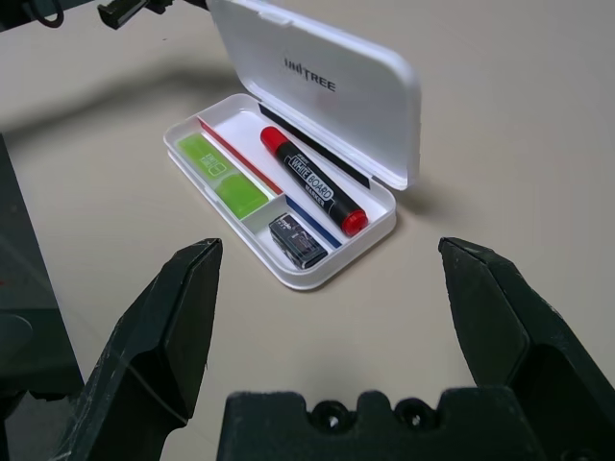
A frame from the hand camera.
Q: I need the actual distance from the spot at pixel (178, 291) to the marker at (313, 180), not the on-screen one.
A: Close to 16.9 centimetres.
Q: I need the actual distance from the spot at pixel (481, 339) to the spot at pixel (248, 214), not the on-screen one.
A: Close to 16.9 centimetres.
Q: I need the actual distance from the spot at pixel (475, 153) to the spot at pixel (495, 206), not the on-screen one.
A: Close to 5.1 centimetres.
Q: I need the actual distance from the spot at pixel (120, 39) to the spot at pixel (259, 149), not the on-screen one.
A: Close to 33.5 centimetres.
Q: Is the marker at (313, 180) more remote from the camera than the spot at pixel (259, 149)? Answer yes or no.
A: No.
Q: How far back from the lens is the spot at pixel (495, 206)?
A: 23.3 centimetres or so.
